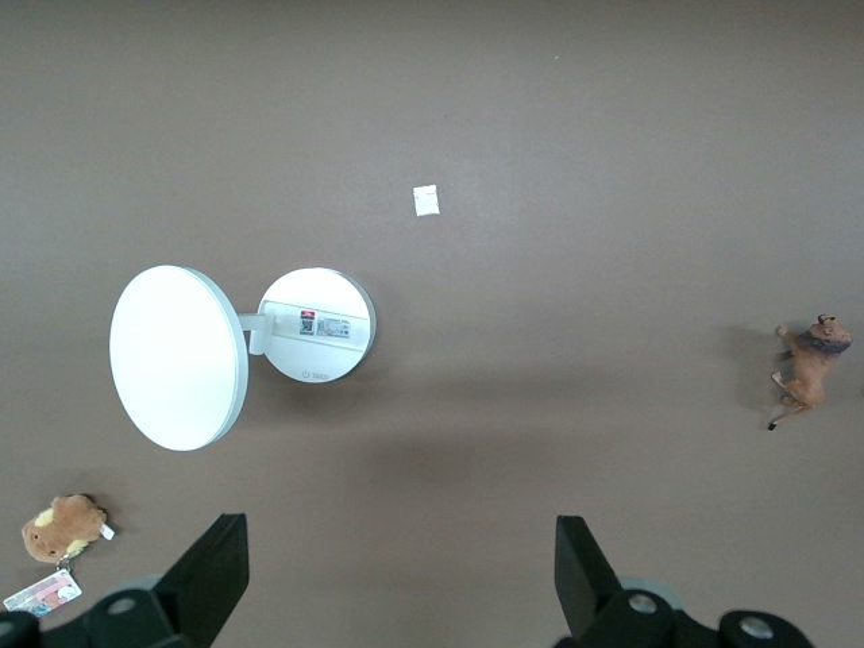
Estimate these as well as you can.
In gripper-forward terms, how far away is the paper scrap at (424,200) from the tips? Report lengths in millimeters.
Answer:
394
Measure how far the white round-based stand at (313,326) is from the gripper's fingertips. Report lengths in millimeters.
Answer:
394
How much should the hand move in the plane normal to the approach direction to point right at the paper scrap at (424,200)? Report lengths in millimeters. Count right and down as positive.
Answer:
(-3, -162)
